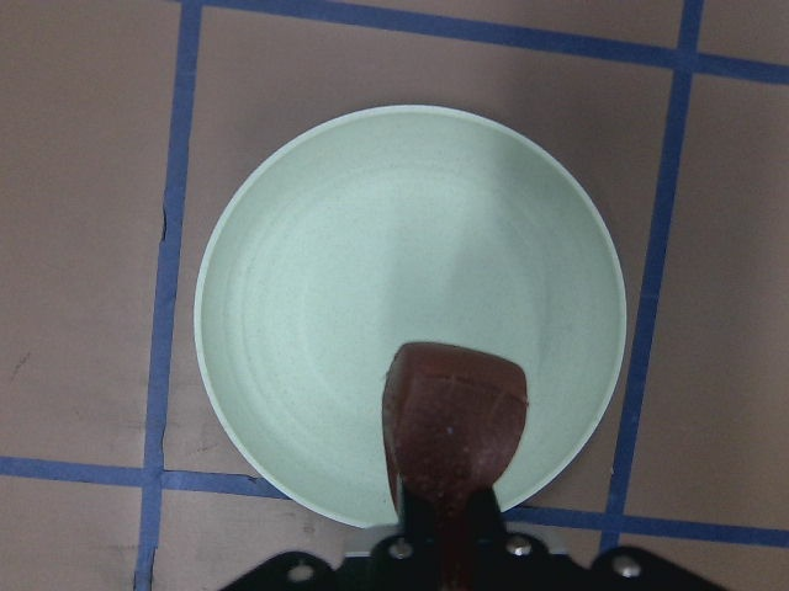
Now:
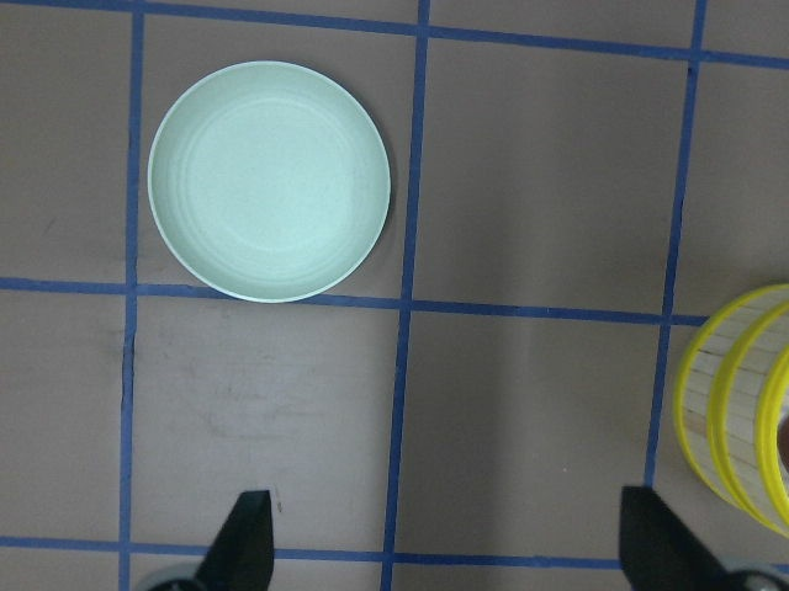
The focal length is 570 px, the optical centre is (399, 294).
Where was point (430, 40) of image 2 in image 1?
[697, 77]
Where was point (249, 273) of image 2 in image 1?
[357, 466]
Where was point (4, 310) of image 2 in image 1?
out of view
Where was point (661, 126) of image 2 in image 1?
out of view
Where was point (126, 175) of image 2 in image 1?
[155, 286]
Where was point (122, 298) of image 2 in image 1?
[137, 492]
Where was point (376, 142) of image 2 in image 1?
[605, 258]
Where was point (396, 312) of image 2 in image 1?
[596, 534]
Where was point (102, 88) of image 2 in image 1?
[122, 133]
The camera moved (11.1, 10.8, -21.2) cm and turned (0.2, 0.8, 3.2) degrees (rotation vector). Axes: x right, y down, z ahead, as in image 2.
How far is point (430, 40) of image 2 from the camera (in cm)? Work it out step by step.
Same point in image 1: (697, 77)
Lens distortion: small
Without the rotation = (697, 77) rotated by (-0.2, -0.8, -3.2) degrees = (674, 65)
Parallax in x = 674 - 430 = 244 px
Pixels from centre = 674 - 399 = 275 px
Depth = (focal length × move right - pixels from centre × move ahead) / parallax = (570 × 11.1 - 275 × (-21.2)) / 244 = (6327 - (-5830)) / 244 = 12157 / 244 = 49.8 cm
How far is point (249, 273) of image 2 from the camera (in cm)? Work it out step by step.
Same point in image 1: (357, 466)
Lens distortion: small
Without the rotation = (357, 466) rotated by (-0.2, -0.8, -3.2) degrees = (359, 471)
Parallax in y = 471 - 273 = 198 px
Pixels from centre = 471 - 294 = 177 px
Depth = (focal length × move down - pixels from centre × move ahead) / parallax = (570 × 10.8 - 177 × (-21.2)) / 198 = (6156 - (-3752.4)) / 198 = 9908.4 / 198 = 50.0 cm
